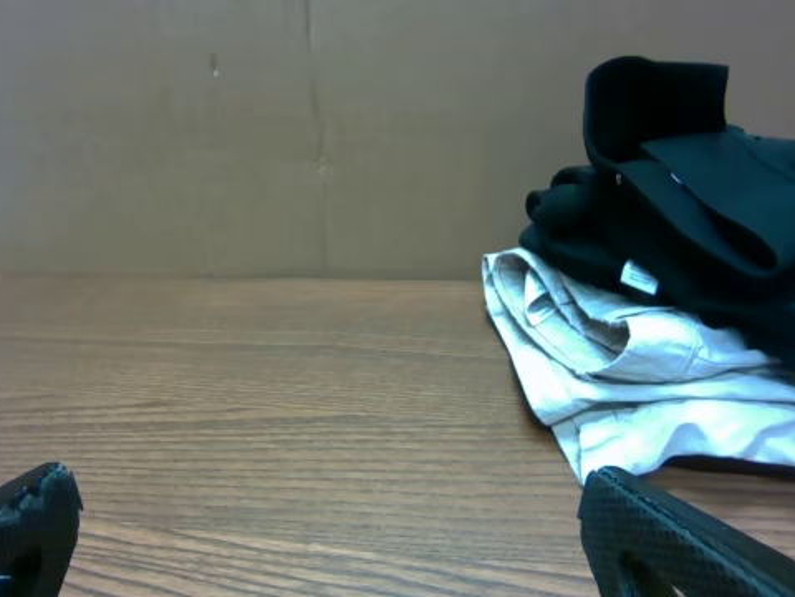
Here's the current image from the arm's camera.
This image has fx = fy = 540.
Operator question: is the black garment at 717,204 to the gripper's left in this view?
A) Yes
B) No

B

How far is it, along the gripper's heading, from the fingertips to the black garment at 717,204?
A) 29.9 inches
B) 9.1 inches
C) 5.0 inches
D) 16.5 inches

B

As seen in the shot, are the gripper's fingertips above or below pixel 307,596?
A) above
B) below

A

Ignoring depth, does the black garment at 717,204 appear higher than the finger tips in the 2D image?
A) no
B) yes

B

